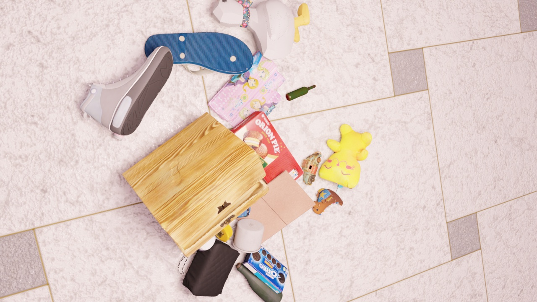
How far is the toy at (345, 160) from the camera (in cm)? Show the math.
Edge pixels: (349, 125), (329, 181)
Actual span across the view ≈ 18.8 cm
Span in pixels = √((349 − 329)² + (181 − 125)²) = 59 px
Focal length ≈ 380 px
Depth = focal length × actual span ÷ span in pixels = 380 × 18.8 ÷ 59 = 121.1 cm
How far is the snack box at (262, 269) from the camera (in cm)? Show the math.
Edge pixels: (247, 254), (284, 286)
Actual span across the view ≈ 14.7 cm
Span in pixels = √((284 − 247)² + (286 − 254)²) = 49 px
Depth = focal length × actual span ÷ span in pixels = 380 × 14.7 ÷ 49 = 114.0 cm
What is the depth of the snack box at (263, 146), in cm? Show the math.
Edge pixels: (251, 113), (295, 179)
Actual span across the view ≈ 23.5 cm
Span in pixels = √((295 − 251)² + (179 − 113)²) = 79 px
Depth = focal length × actual span ÷ span in pixels = 380 × 23.5 ÷ 79 = 113.0 cm
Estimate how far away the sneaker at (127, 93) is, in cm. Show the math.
Edge pixels: (163, 46), (110, 130)
Actual span across the view ≈ 25.6 cm
Span in pixels = √((163 − 110)² + (130 − 46)²) = 99 px
Depth = focal length × actual span ÷ span in pixels = 380 × 25.6 ÷ 99 = 98.3 cm
